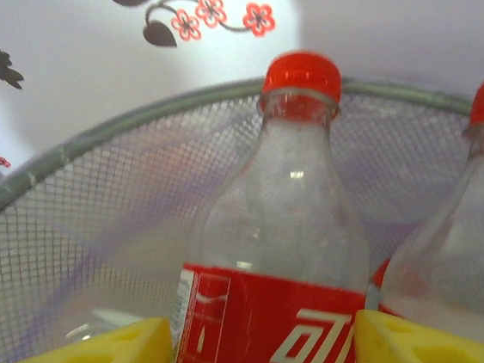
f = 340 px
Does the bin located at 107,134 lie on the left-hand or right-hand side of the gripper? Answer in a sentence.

For alignment with the bin located at 107,134, the direction of travel is left.

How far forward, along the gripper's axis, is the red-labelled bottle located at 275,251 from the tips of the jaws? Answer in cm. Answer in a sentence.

The approach-axis offset between the TCP and the red-labelled bottle located at 275,251 is 1 cm.

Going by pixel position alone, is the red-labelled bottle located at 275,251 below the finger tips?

No.

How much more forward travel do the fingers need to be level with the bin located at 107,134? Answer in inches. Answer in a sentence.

The remaining forward travel before the fingers are even with the bin located at 107,134 is 3 in.

